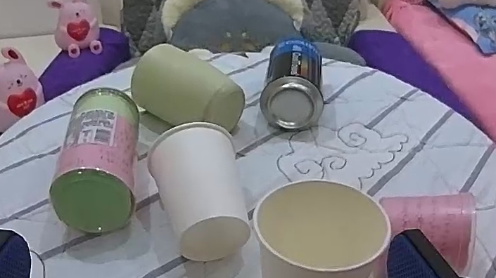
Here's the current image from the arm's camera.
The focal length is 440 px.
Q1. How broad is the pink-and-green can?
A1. approximately 6.0 cm

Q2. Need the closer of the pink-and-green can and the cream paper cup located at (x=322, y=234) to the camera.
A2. the cream paper cup

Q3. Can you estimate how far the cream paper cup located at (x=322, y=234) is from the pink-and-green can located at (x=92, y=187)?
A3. approximately 16.4 cm

